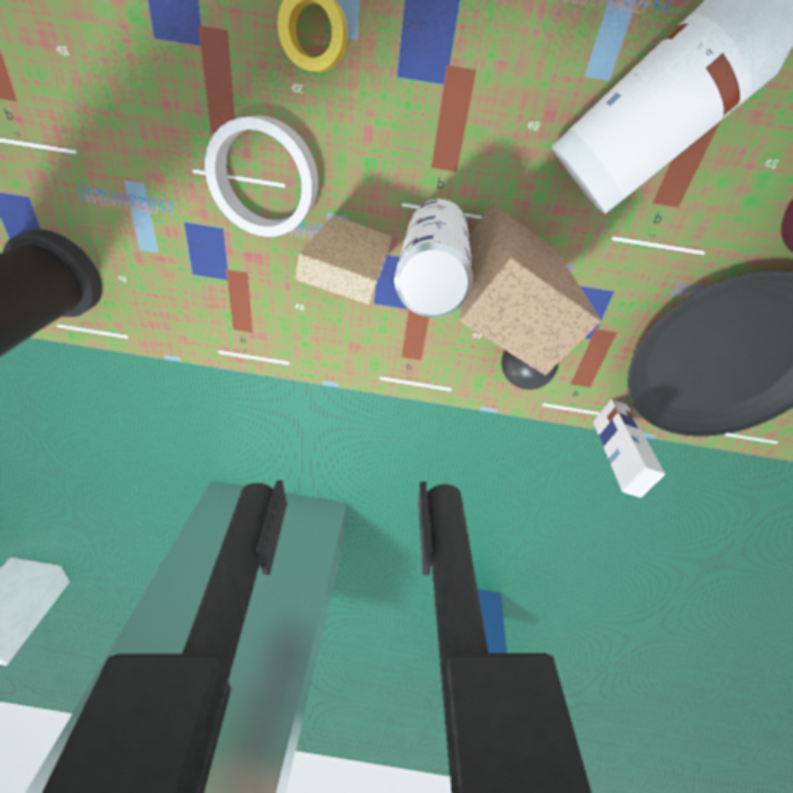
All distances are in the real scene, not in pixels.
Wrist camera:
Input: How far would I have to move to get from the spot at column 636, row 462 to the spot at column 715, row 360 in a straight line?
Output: 14 cm.
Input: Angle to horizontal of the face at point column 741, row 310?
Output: 0 degrees.
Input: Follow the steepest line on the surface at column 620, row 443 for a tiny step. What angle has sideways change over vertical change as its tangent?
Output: 0 degrees.
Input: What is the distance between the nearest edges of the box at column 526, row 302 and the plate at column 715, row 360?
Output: 12 cm.
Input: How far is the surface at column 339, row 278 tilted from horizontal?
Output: 1 degree.
